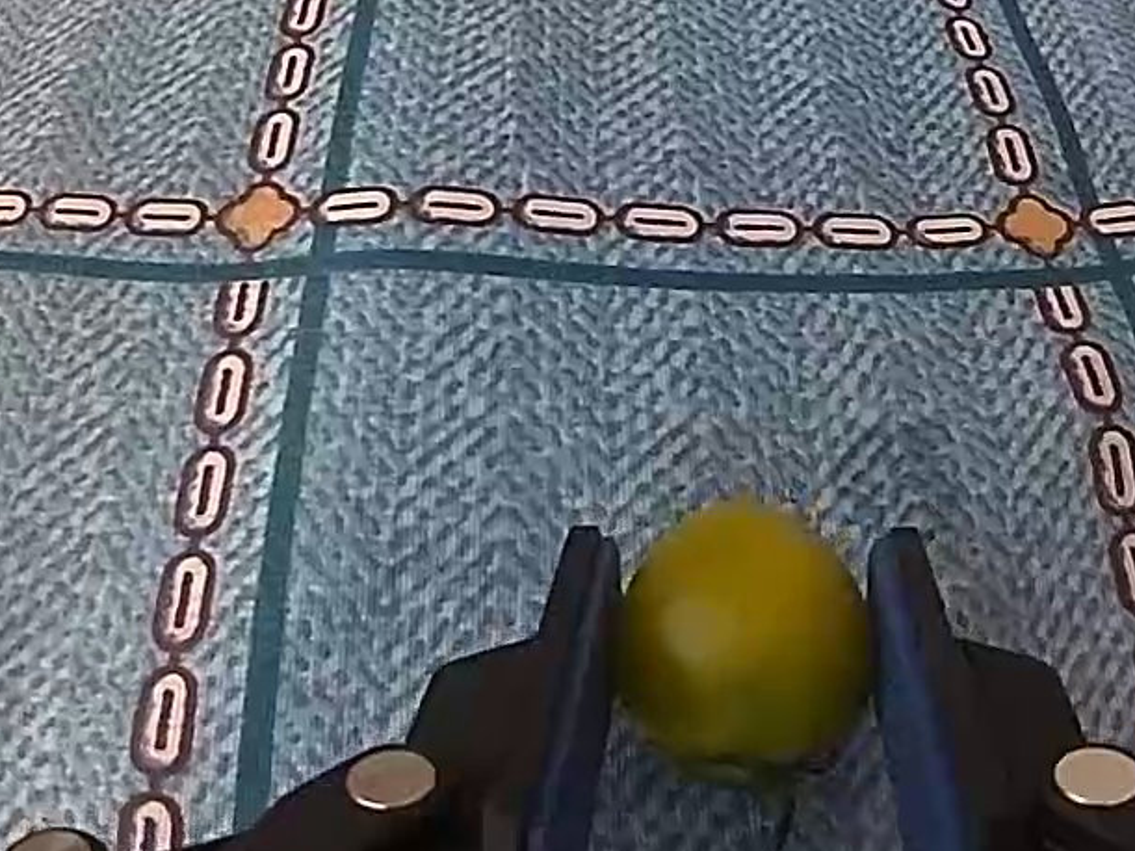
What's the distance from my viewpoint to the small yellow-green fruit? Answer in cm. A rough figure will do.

11

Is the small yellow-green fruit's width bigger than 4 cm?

nope

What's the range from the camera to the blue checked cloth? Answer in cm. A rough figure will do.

16

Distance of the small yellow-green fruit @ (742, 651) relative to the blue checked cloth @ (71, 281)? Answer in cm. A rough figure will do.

12

